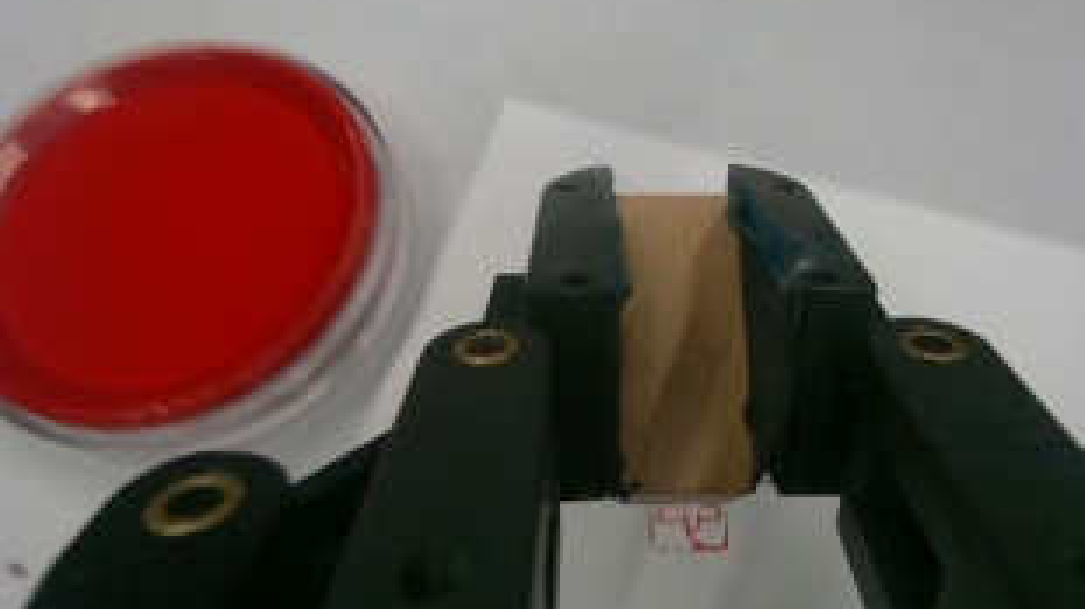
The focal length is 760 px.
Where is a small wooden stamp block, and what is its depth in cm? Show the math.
Pixel: (684, 344)
Edges: (684, 196), (688, 497)
Apparent size = √((688 − 684)² + (497 − 196)²) = 301 px
Real size ≈ 3.9 cm
Depth = focal length × real size / apparent size = 760 × 3.9 / 301 = 9.8 cm
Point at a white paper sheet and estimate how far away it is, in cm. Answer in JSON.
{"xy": [1009, 299], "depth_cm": 14.2}
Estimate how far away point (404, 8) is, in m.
0.171
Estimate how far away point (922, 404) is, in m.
0.069
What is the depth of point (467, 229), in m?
0.149
